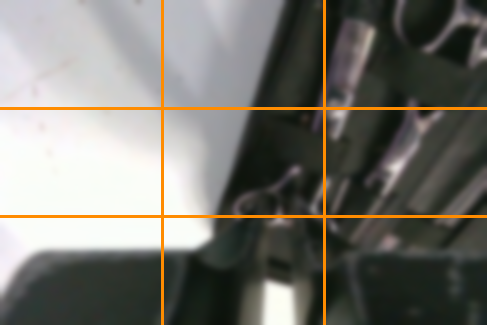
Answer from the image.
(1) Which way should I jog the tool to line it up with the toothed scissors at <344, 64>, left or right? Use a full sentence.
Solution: In the photo, the toothed scissors at <344, 64> is found to the right of the gripper.
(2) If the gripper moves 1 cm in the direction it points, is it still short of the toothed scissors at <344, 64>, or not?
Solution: Yes.
